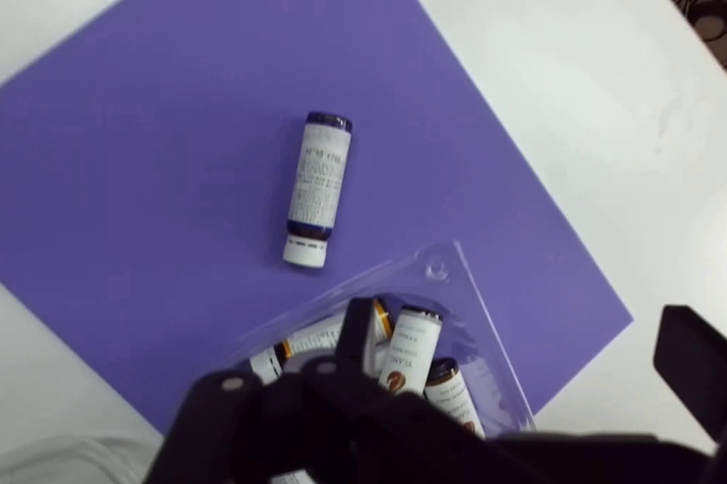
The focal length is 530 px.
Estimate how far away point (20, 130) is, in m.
0.25
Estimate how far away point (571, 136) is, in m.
0.33
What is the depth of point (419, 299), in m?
0.30
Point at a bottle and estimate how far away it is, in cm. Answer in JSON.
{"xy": [326, 133], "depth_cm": 26.7}
